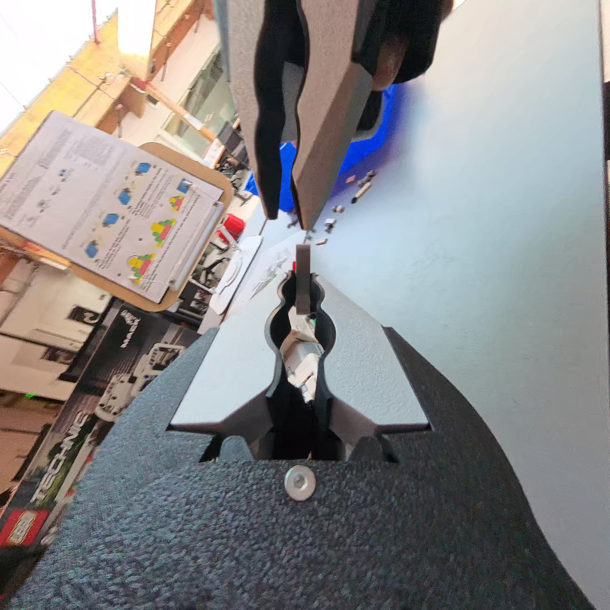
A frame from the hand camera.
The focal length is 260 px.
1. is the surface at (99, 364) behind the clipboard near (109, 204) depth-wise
No
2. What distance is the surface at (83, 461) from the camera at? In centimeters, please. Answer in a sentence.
The range from the camera to the surface at (83, 461) is 39.1 cm.
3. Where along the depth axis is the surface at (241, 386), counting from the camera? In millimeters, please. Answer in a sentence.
From where the picture was taken, the surface at (241, 386) is about 74 mm away.
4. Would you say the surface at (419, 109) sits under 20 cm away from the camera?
No
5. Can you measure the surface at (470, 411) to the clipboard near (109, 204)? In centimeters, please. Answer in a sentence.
Measured in 3D, the distance from the surface at (470, 411) to the clipboard near (109, 204) is 71.0 cm.
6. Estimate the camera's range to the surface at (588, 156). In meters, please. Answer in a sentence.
Relative to the camera, the surface at (588, 156) sits at a depth of 0.168 m.
